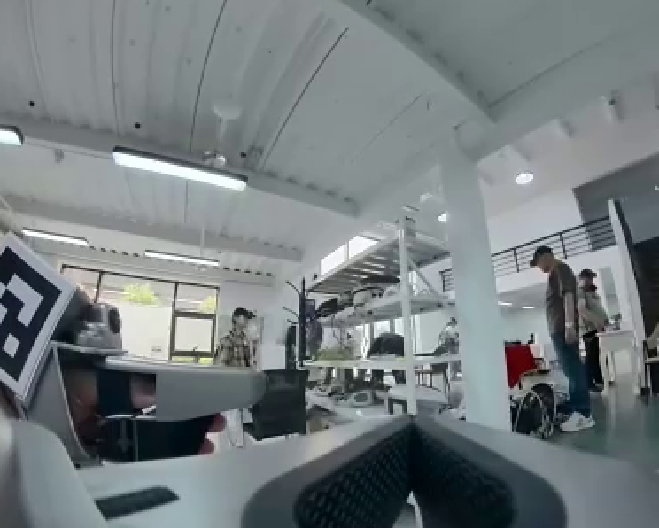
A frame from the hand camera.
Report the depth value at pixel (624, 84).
78.5 cm
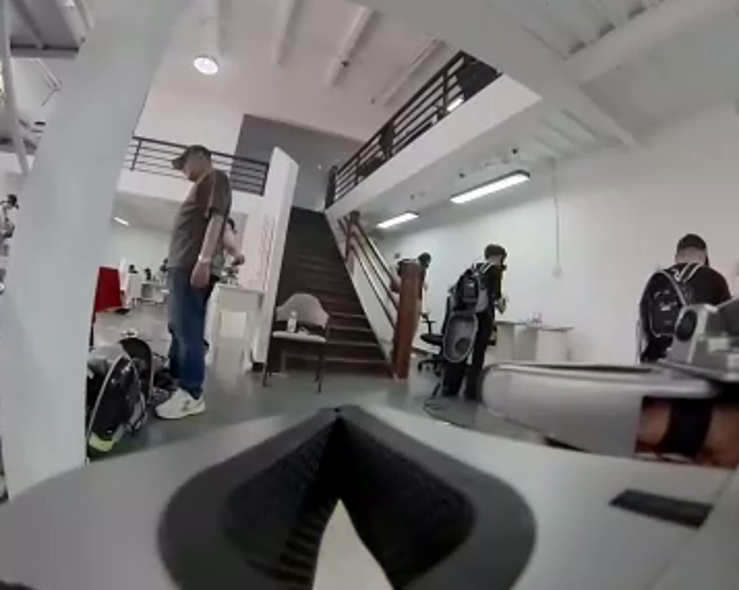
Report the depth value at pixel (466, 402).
250.2 cm
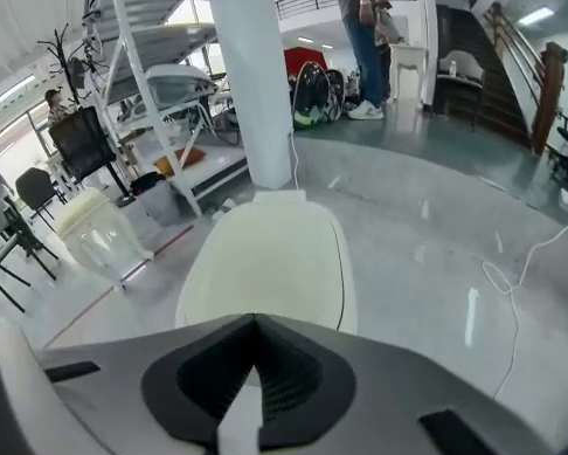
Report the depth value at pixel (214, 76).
218.5 cm
